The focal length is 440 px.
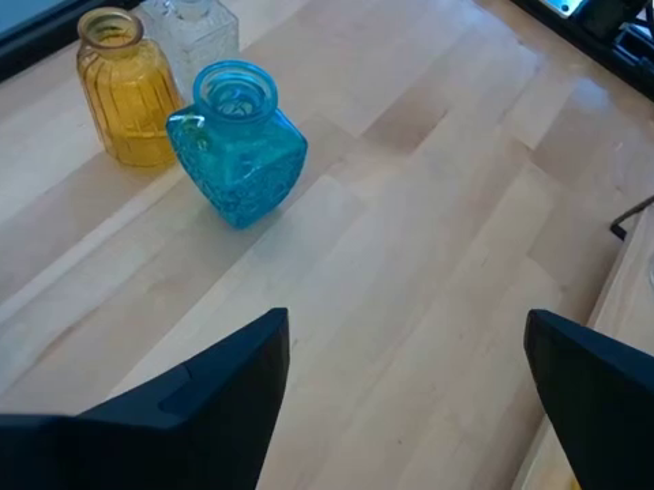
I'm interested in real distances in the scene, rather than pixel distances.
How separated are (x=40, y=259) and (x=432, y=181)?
319 millimetres

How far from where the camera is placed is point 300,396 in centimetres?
31.5

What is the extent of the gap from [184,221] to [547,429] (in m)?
0.307

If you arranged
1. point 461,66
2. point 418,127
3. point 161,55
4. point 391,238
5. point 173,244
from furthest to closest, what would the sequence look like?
point 461,66 > point 418,127 > point 391,238 > point 173,244 > point 161,55

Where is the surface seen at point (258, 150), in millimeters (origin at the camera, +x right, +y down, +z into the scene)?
(-41, -58, 276)

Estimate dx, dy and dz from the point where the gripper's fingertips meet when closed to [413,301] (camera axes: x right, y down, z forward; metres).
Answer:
(0.051, 0.026, 0.249)

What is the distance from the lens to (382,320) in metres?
0.347

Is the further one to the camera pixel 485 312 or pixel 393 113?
pixel 393 113

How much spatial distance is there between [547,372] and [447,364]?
26.2 centimetres

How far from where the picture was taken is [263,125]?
26.9 cm

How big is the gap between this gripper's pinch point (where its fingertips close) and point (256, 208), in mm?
240

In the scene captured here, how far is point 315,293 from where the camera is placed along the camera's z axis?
348 mm

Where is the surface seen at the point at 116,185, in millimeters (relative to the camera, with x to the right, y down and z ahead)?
(-163, -46, 358)

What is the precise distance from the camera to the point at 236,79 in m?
0.259

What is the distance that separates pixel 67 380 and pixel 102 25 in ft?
0.743

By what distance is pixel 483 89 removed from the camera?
1.531 feet

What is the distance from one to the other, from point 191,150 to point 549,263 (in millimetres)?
320

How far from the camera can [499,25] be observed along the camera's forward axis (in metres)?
0.513

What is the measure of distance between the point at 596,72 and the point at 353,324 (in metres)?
0.445

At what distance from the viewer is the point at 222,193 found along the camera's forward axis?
288mm

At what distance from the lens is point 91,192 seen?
0.353 m

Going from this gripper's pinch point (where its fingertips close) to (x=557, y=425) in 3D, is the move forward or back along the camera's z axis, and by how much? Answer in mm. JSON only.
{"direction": "back", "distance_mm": 21}

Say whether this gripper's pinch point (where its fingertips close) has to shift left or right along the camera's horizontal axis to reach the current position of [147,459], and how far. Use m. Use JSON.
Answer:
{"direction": "left", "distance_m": 0.040}

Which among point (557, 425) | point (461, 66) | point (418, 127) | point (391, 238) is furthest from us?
point (461, 66)

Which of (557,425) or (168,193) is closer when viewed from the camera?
(557,425)

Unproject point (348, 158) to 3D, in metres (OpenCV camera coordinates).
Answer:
(0.020, -0.079, 0.403)

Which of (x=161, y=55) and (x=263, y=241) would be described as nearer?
(x=161, y=55)
